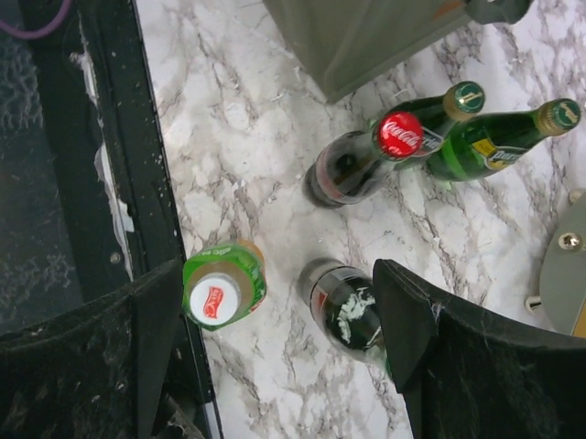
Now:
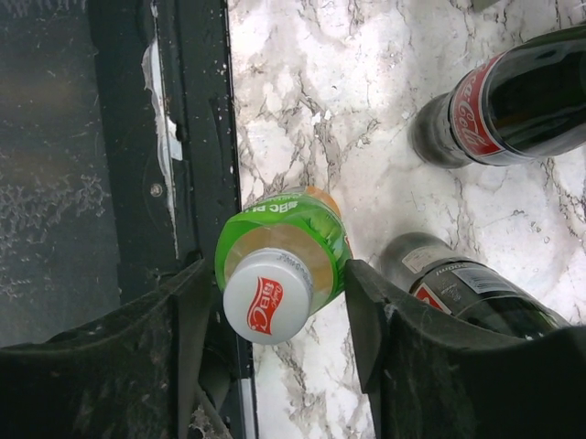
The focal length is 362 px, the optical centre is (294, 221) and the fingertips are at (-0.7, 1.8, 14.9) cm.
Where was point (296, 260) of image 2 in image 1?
[230, 279]
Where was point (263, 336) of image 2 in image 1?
[212, 319]
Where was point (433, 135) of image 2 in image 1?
[315, 189]
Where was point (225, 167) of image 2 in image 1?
[170, 232]
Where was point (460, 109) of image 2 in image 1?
[319, 173]
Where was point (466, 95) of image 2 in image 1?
[320, 166]
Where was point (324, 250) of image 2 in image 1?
[247, 274]
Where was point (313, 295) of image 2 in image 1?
[242, 300]
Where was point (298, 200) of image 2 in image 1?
[231, 247]
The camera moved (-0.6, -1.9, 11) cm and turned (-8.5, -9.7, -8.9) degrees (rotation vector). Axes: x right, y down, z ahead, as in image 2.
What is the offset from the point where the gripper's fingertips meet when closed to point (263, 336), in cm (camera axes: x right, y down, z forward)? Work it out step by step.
Match in image 1: (212, 319)
Lens distortion: small
Without the rotation = (212, 319) rotated by (8.5, 9.7, 8.9) degrees = (266, 253)
Parallax in y = 253 - 336 = -83 px
Pixels from centre = 253 - 221 = 32 px
Depth = (focal length * move down - pixels from centre * move ahead) / parallax = (362 * (-1.9) - 32 * 11) / (-83) = (-687.8 - 352) / (-83) = -1039.8 / (-83) = 12.5 cm
Right of the camera = (x - centre x) * depth / focal length = (263 - 294) * 12.5 / 362 = -1.1 cm
Down from the camera = (y - centre y) * depth / focal length = (336 - 221) * 12.5 / 362 = 4.0 cm
From the fingertips = (right, down, depth) - fingertips = (-1.1, 4.0, 12.5) - (-0.7, 1.8, 14.9) = (-0.4, 2.2, -2.4) cm
Between the fingers? maybe
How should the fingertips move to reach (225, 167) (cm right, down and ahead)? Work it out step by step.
Match in image 1: (170, 232)
Lens distortion: small, but the parallax is too slight for a reliable depth
Depth by eye ~ 33.5 cm
Right of the camera = (x - centre x) * depth / focal length = (225 - 294) * 33.5 / 362 = -6.4 cm
Down from the camera = (y - centre y) * depth / focal length = (167 - 221) * 33.5 / 362 = -5.0 cm
From the fingertips = (right, down, depth) - fingertips = (-6.4, -5.0, 33.5) - (-0.7, 1.8, 14.9) = (-5.7, -6.8, 18.6) cm
Between the fingers? no
